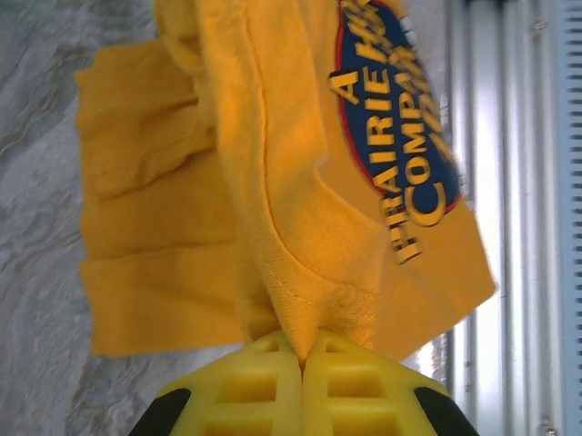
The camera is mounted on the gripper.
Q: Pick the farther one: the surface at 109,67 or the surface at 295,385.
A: The surface at 109,67.
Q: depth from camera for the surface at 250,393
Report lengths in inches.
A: 2.8 inches.
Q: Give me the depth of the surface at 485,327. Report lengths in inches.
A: 11.7 inches.
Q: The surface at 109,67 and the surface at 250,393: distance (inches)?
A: 13.2 inches.
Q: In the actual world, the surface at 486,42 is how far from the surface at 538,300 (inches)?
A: 9.2 inches.
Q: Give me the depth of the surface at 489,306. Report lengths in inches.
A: 11.8 inches.
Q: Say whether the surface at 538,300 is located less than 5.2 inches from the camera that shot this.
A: No.
